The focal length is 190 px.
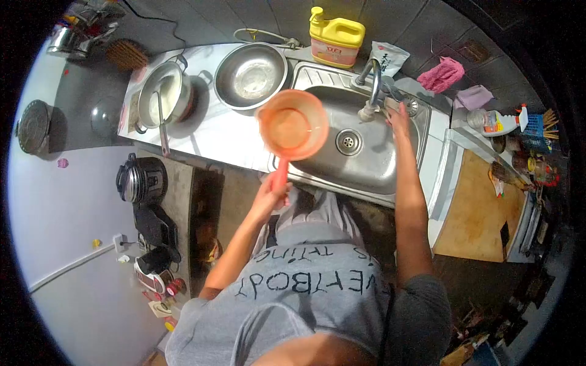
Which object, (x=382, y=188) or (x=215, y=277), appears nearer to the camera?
(x=215, y=277)

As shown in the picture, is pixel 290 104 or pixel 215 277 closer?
pixel 215 277

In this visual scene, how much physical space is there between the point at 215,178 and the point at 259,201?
1.134 metres

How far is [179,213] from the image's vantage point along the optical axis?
1.014m

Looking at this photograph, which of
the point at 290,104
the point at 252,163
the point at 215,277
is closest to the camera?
the point at 215,277

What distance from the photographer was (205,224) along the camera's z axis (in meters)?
1.382

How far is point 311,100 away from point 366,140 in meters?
0.377

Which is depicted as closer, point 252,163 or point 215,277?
point 215,277

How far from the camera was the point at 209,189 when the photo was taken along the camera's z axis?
4.493 feet

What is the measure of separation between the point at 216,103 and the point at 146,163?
0.591 metres

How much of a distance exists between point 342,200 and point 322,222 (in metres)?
0.985

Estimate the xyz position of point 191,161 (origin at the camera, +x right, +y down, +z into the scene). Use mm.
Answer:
(-876, -187, 1406)

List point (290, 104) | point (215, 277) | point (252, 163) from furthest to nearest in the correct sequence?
point (252, 163) → point (290, 104) → point (215, 277)

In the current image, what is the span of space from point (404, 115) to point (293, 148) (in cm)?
31.9

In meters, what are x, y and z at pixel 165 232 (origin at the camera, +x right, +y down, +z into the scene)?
(-0.868, 0.326, 1.003)

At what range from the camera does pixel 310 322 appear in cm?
16.5

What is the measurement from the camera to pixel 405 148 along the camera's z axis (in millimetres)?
398

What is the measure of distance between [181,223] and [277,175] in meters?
0.930

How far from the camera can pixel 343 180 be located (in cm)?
74.4

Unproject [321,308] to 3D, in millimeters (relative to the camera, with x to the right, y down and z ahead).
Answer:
(31, 146, 182)

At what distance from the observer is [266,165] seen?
64.6 centimetres

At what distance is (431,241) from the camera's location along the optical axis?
23.31 inches

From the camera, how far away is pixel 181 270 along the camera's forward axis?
1.089m
